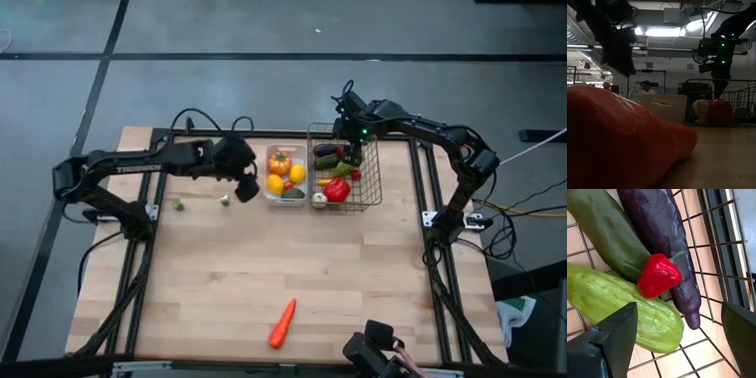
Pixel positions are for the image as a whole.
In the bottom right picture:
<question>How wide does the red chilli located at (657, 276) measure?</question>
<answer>36 millimetres</answer>
